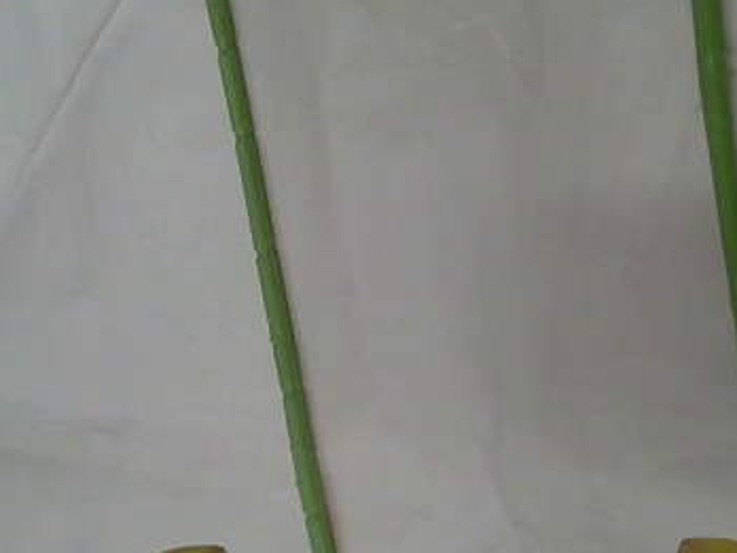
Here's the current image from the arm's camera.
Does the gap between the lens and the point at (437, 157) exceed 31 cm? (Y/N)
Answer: N
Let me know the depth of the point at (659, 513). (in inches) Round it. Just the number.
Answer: 8
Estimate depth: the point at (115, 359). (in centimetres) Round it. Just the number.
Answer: 25
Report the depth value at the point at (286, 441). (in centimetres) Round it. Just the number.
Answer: 23
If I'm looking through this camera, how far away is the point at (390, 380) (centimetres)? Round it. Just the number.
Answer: 21
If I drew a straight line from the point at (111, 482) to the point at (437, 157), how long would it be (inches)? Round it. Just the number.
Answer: 6
